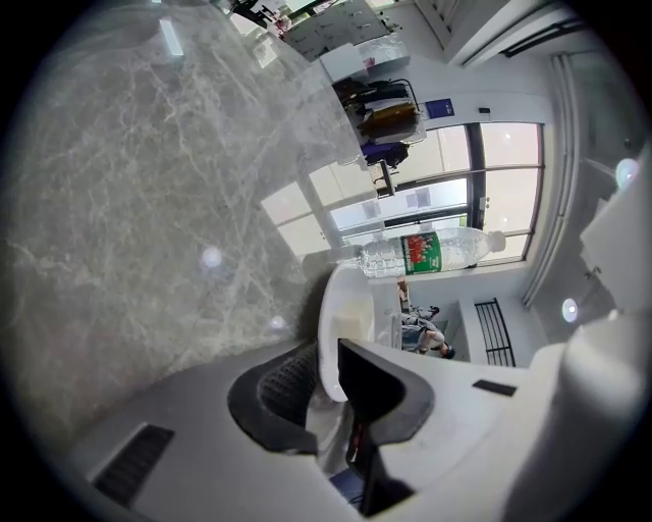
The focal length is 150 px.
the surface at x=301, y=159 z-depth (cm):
16.0
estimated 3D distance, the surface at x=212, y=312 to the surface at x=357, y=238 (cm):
26.2
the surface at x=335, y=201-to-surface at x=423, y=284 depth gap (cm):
397.2
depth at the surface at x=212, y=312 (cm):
7.1
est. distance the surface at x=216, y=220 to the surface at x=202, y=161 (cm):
3.9
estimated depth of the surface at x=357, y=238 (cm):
29.2
